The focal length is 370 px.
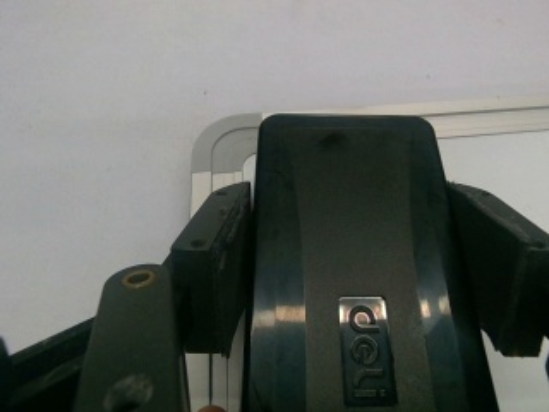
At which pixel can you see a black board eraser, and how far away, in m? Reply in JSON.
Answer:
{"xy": [343, 187], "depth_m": 0.086}

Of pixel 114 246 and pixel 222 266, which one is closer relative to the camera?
pixel 222 266

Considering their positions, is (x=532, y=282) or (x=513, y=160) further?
(x=513, y=160)

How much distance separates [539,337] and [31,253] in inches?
5.79

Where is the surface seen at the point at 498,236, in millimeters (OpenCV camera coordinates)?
(44, 6, 69)

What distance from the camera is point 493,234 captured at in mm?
70

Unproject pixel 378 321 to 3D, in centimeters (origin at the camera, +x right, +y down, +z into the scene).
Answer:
(2.0, 2.2, 7.0)

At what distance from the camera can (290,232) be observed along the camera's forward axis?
0.08 meters

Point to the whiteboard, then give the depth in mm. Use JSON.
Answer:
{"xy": [546, 172], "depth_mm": 125}

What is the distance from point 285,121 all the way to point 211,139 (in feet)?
0.15

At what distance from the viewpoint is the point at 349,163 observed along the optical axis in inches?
3.51

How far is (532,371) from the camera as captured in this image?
9.7cm

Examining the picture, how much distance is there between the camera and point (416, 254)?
3.04 inches

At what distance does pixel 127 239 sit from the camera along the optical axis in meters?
0.13

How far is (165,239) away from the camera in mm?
131

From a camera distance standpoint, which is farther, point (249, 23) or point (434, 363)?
point (249, 23)

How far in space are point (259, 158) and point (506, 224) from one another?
0.06 meters

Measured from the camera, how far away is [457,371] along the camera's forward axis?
6.6 cm

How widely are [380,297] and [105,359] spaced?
48mm
